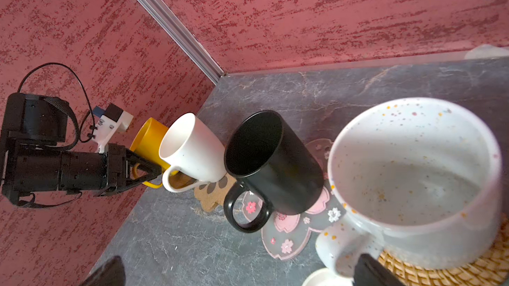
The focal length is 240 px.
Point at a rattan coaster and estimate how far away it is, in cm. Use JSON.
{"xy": [466, 282], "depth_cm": 16.8}
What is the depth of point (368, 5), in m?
0.30
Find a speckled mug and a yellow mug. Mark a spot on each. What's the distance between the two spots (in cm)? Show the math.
Speckled mug: at (415, 160), depth ~ 20.7 cm
Yellow mug: at (146, 143), depth ~ 42.6 cm
Difference across the image ~ 32.1 cm
Depth difference = 42.6 - 20.7 = 21.9 cm
Straight-line distance = sqrt(difference across the image**2 + depth difference**2) = sqrt(32.1**2 + 21.9**2) = 38.9 cm
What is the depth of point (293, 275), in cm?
25.2
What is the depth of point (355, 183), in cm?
19.9
